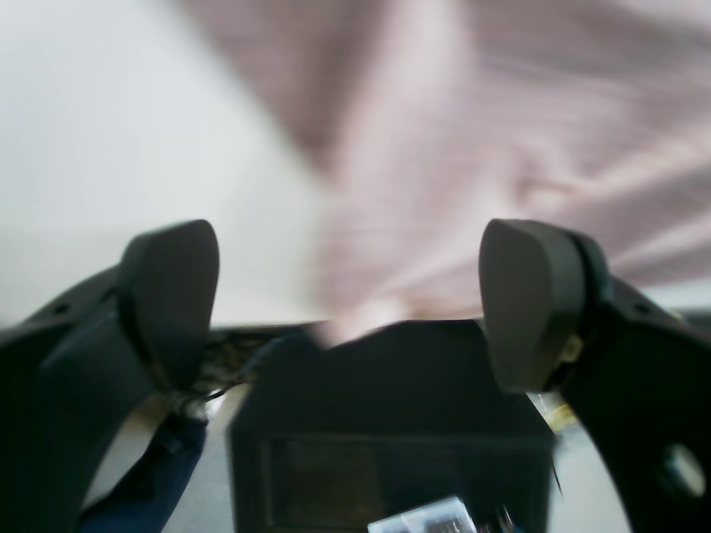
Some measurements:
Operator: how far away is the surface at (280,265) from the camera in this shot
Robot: 222 millimetres
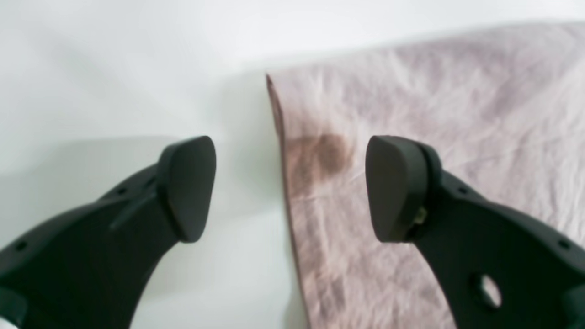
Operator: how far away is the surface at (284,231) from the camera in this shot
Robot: 136 millimetres
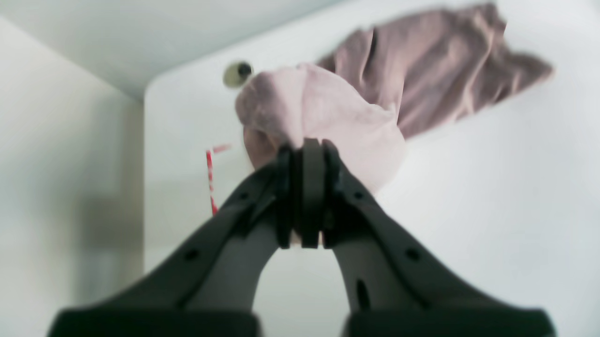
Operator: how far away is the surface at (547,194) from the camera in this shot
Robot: 304 millimetres
